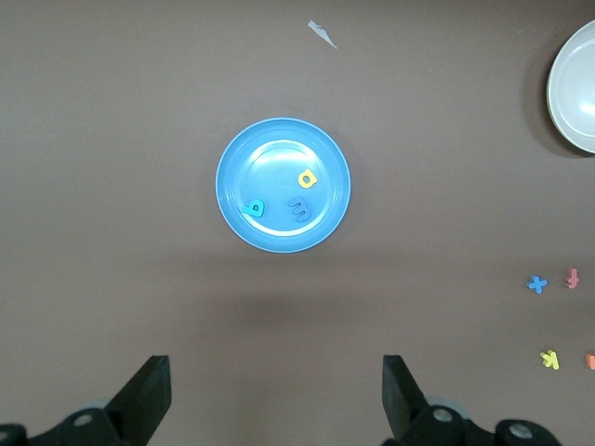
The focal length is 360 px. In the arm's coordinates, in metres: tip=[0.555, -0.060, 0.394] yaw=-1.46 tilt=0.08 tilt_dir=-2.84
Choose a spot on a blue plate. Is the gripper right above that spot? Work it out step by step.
Blue plate: pixel (270, 149)
Spot straight below the gripper: (289, 225)
Error right in the image ≈ -0.026 m
Error up in the image ≈ 0.117 m
Image right, in the arm's axes = (cos(yaw), sin(yaw)) = (cos(-1.46), sin(-1.46)) = (0.111, -0.994)
Image up, in the arm's axes = (-sin(yaw), cos(yaw)) = (0.994, 0.111)
Move = error right * image right + error up * image up = -0.026 * (0.111, -0.994) + 0.117 * (0.994, 0.111) = (0.113, 0.039) m
Target = tip + move = (0.555, -0.060) + (0.113, 0.039) = (0.668, -0.021) m
Distance to move = sqrt(0.113^2 + 0.039^2) = 0.120 m
Lined up (within 0.02 m)? 0.120 >= 0.02, so no
